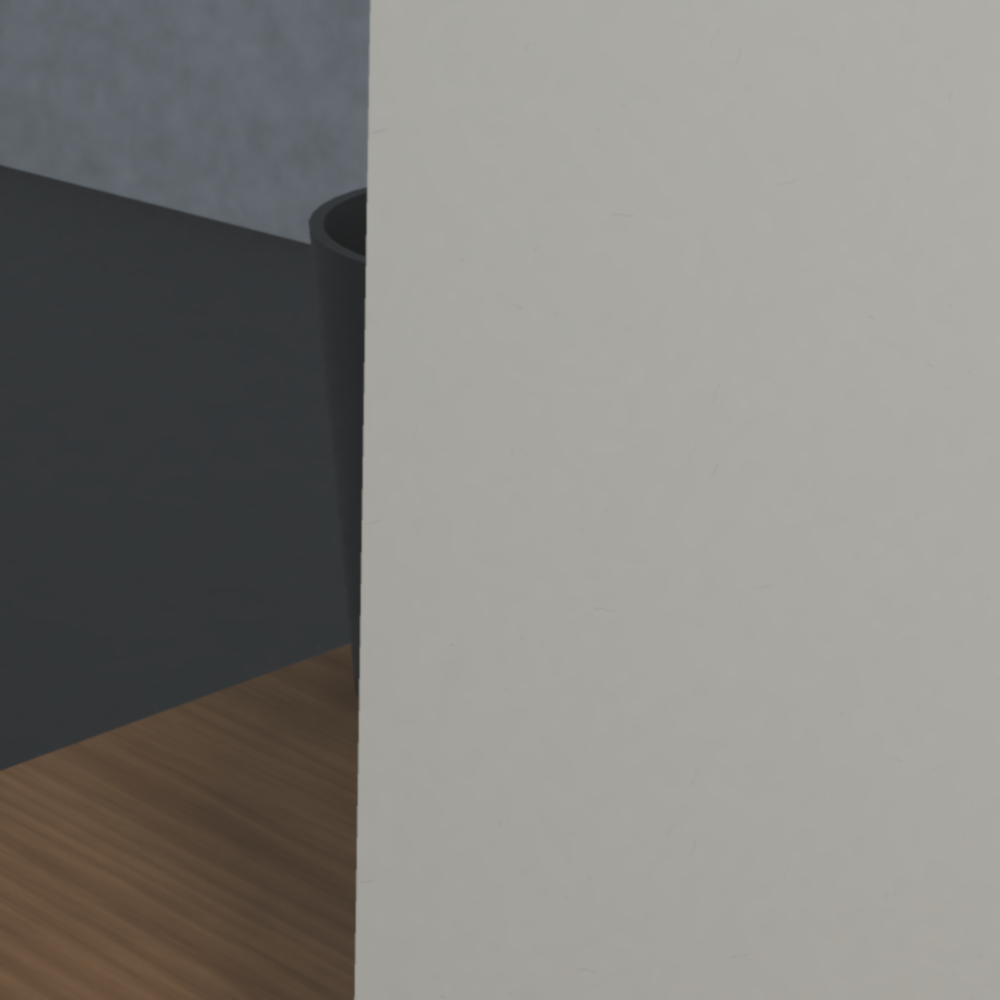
(1) What's the distance from my viewpoint to the spot at <997, 287> in cm?
Solution: ~42.8 cm
(2) Would you say the spot at <971, 515> lies more than 100 cm from where the camera is? (yes/no)
Solution: no
(3) How far is the spot at <255, 513> to the spot at <487, 731> in cm?
Solution: ~291.2 cm
(4) Is the spot at <255, 513> in front of the spot at <548, 707>, as seen from the camera? (yes/no)
Solution: no
(5) Could you estimate how far the spot at <744, 207> is from the camera in cm?
Solution: ~43.6 cm
(6) Please tell me the depth of the spot at <487, 731> as seen from the camera. [cm]
Solution: ~47.6 cm
